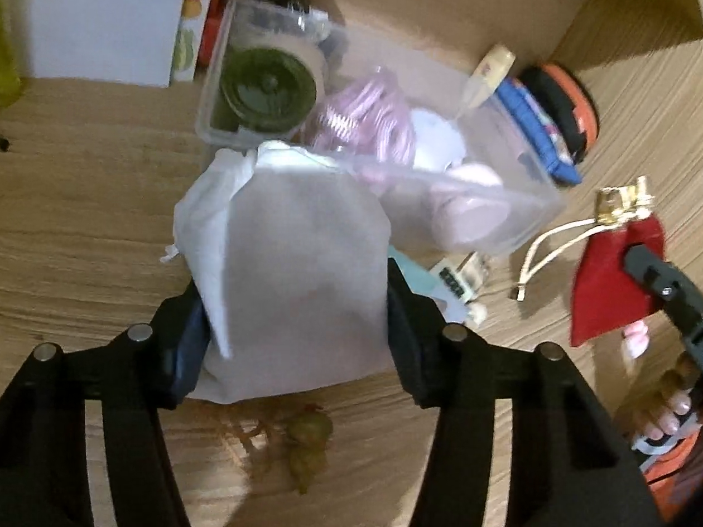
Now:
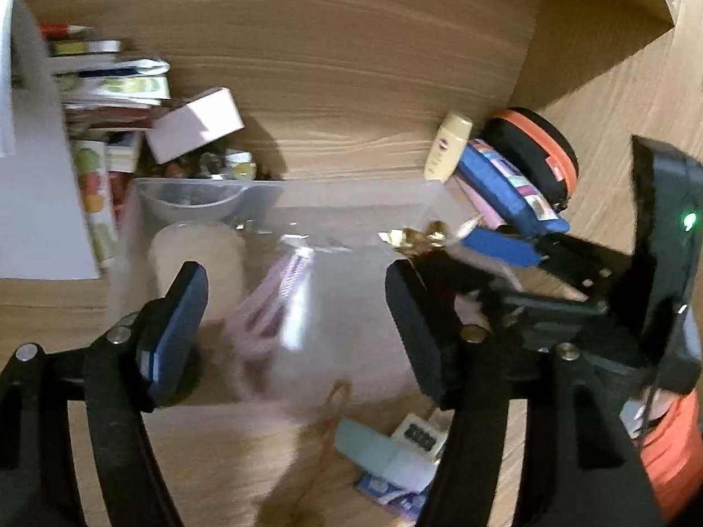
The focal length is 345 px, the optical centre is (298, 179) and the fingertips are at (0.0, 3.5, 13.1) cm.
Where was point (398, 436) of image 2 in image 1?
[434, 274]
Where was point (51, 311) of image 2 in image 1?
[110, 109]
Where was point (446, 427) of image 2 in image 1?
[471, 285]
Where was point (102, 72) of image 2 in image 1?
out of view
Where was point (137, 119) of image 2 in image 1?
out of view
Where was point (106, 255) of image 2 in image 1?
[181, 66]
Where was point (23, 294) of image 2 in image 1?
[84, 91]
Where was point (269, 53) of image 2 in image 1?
out of view
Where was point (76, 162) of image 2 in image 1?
out of view
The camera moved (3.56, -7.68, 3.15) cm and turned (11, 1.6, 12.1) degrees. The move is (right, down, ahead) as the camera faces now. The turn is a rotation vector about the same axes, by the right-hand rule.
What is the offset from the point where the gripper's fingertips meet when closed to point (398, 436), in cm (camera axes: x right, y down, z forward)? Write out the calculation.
Same point in image 1: (434, 274)
Lens distortion: too large to triangulate
Depth ≈ 15.9 cm
Right of the camera ≈ 6.1 cm
Down from the camera ≈ 15.6 cm
Offset = (right, down, depth) − fingertips = (6.1, 15.6, 15.9) − (0.0, 3.5, 13.1) = (6.1, 12.1, 2.8) cm
Between the fingers? no
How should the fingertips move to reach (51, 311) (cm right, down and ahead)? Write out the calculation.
Same point in image 1: (110, 109)
Lens distortion: too large to triangulate
Depth ≈ 19.0 cm
Right of the camera ≈ -18.2 cm
Down from the camera ≈ 9.6 cm
Offset = (right, down, depth) − fingertips = (-18.2, 9.6, 19.0) − (0.0, 3.5, 13.1) = (-18.2, 6.1, 5.9) cm
Between the fingers? no
